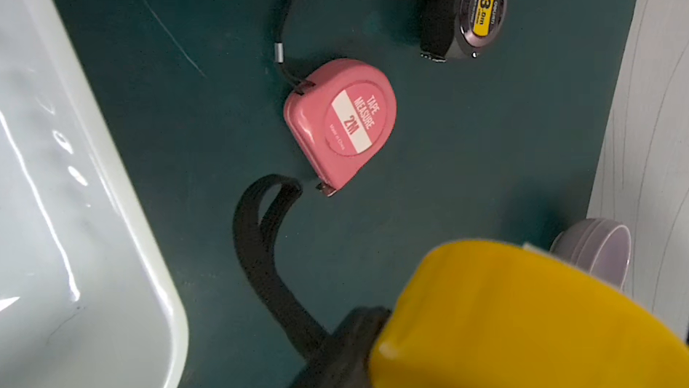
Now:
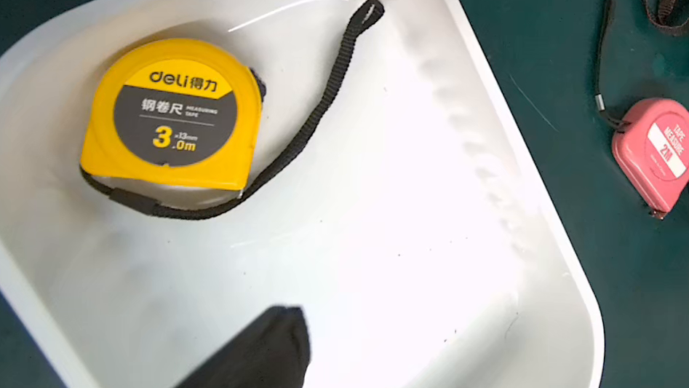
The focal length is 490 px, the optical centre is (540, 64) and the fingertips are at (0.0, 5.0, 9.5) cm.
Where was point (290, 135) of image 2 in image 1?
out of view
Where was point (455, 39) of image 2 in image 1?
out of view
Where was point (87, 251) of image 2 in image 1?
out of view
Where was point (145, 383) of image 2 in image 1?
out of view
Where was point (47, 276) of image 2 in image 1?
out of view
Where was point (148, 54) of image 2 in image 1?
out of view
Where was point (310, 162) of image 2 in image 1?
out of view
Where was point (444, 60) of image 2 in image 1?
out of view
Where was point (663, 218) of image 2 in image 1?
[331, 194]
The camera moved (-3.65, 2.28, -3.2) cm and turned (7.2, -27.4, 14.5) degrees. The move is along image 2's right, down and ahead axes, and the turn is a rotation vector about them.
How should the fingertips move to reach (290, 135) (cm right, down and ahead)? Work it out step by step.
In image 1: out of view, so can't triangulate
Estimated depth: about 23.2 cm
Right of the camera: about -11.9 cm
Down from the camera: about 3.1 cm
From the fingertips = (right, down, depth) - fingertips = (-11.9, 3.1, 23.2) - (0.0, 5.0, 9.5) = (-11.9, -1.9, 13.7) cm
Between the fingers? no
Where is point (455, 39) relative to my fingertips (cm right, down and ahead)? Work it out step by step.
In image 1: out of view, so can't triangulate
Estimated depth: about 21.9 cm
Right of the camera = (x - centre x) * depth / focal length = (455 - 540) * 21.9 / 490 = -3.8 cm
Down from the camera = (y - centre y) * depth / focal length = (39 - 64) * 21.9 / 490 = -1.1 cm
From the fingertips = (right, down, depth) - fingertips = (-3.8, -1.1, 21.9) - (0.0, 5.0, 9.5) = (-3.8, -6.1, 12.4) cm
Between the fingers? no
